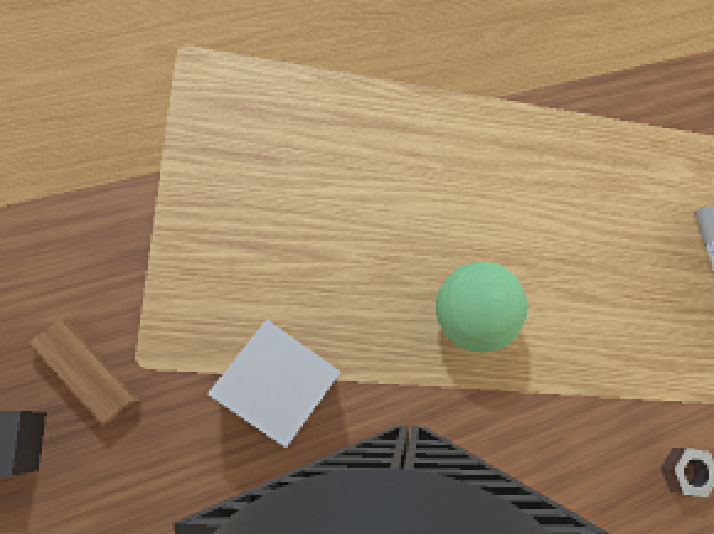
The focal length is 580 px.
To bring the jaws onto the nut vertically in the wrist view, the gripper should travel 6.3 in down.
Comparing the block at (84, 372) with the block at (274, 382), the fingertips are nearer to the block at (274, 382).
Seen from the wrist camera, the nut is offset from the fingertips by 7.8 in right.
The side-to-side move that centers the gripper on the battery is 8.7 in right.
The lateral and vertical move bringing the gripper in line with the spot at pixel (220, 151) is 5.7 in left and 2.5 in up.
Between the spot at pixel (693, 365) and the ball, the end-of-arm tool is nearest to the ball.
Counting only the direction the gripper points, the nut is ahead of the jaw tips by 10.0 in.
